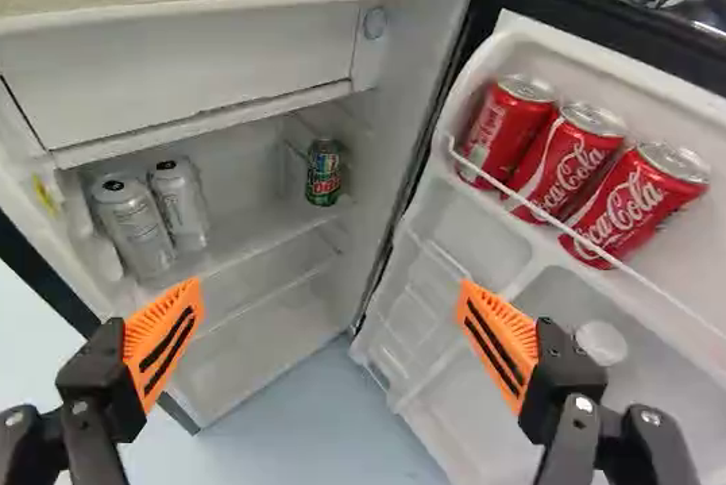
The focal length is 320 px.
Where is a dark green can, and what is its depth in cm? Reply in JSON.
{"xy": [324, 170], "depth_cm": 54.7}
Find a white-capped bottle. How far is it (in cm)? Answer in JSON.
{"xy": [601, 345], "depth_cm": 30.7}
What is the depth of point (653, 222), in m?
0.236
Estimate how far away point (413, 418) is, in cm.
70.5
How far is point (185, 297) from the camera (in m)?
0.160
